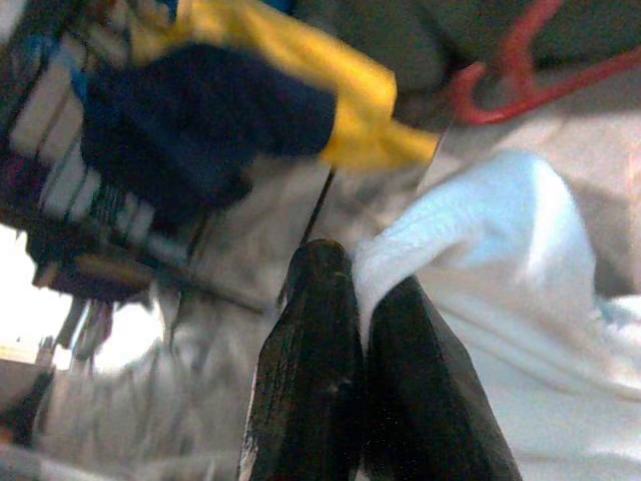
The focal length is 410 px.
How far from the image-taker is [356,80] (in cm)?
67.0

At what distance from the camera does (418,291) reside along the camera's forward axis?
0.069 metres

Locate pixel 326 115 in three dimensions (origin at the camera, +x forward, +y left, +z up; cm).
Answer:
(66.6, -0.5, 20.4)

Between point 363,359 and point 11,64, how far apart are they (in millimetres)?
651

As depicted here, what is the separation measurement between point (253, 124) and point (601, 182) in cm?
66.2

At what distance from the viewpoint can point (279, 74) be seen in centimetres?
61.3

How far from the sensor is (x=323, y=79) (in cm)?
65.0

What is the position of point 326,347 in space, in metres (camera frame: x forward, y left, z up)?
(0.059, 0.000, -0.016)

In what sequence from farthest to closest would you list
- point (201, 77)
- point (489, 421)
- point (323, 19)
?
point (323, 19) > point (201, 77) > point (489, 421)

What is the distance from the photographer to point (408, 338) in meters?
0.062

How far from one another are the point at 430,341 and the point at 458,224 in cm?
2.7

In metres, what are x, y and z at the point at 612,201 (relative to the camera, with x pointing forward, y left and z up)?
(0.744, -0.539, 0.070)

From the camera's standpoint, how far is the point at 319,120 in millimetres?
670

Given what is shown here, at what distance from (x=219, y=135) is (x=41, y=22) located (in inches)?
10.41

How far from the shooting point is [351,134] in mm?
746

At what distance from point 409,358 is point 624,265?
2.669ft

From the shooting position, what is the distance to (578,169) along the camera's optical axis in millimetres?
807

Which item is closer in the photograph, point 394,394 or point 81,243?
point 394,394

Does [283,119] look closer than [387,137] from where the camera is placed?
Yes

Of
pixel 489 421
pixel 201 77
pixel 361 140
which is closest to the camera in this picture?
pixel 489 421

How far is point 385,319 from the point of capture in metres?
0.066

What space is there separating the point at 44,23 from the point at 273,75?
30.6 centimetres

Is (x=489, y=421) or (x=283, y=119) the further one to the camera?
(x=283, y=119)
